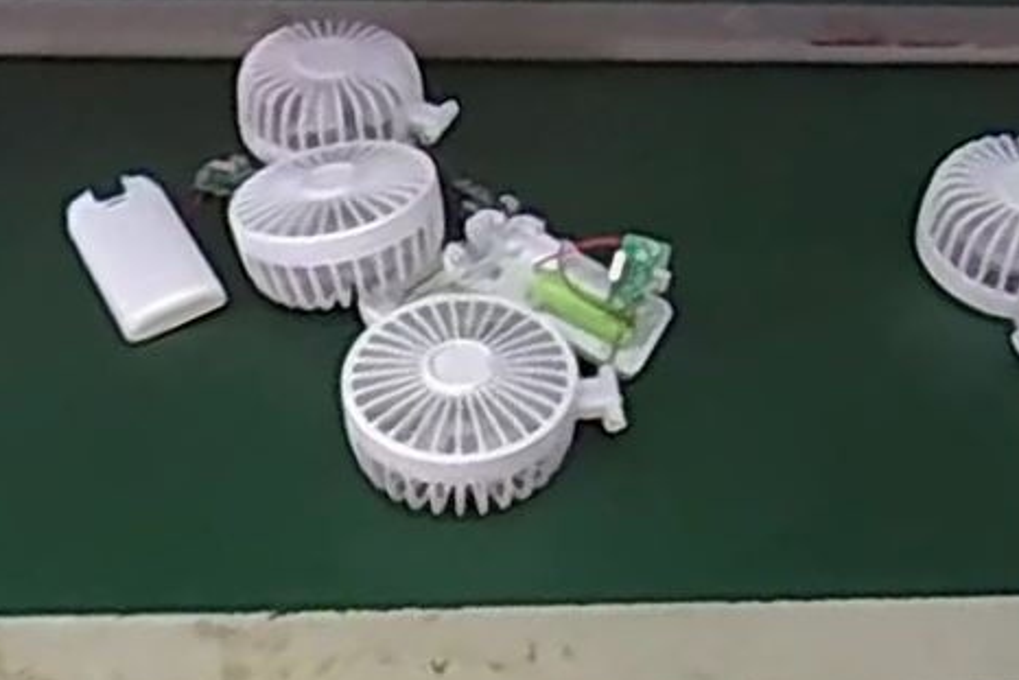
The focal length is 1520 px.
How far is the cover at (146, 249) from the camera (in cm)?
67.0
